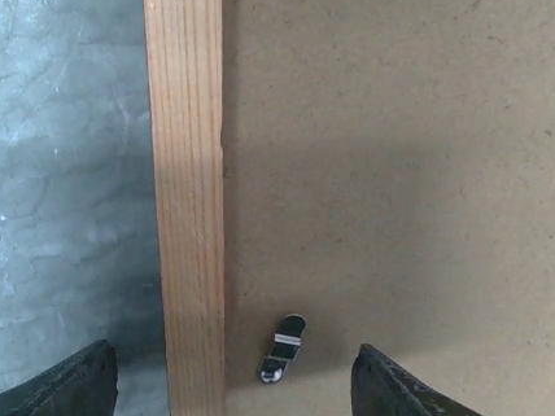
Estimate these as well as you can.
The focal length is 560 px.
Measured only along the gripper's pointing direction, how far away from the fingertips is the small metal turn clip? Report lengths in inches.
0.3 in
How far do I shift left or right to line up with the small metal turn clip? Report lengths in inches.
Right by 0.6 in
